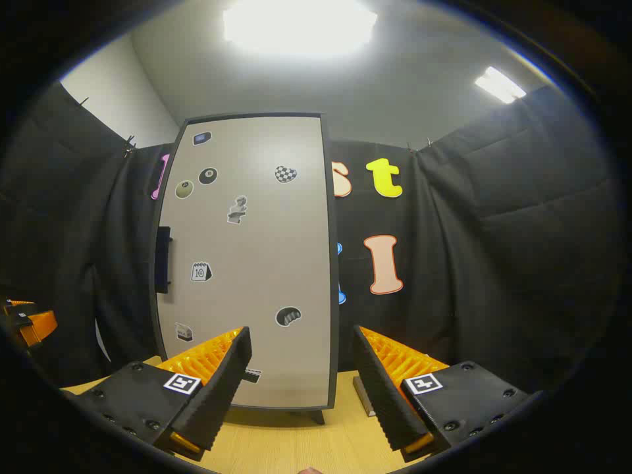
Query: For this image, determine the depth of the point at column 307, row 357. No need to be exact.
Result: 13 inches
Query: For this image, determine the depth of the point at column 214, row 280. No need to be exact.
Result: 14 inches
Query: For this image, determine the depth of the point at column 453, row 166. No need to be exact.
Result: 29 inches
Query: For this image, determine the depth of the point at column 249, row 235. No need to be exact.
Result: 15 inches
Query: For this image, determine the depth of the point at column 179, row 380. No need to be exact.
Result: 2 inches
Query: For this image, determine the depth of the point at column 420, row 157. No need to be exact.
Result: 37 inches
